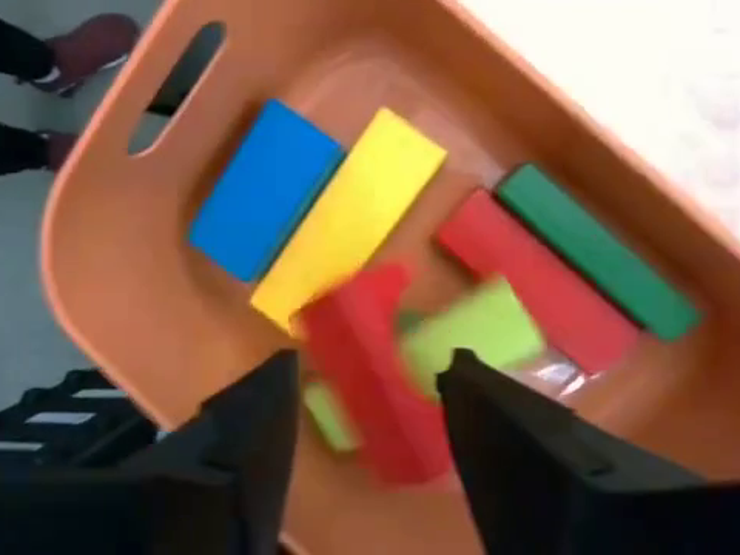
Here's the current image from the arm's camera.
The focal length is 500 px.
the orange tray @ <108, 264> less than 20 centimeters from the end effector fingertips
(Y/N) Y
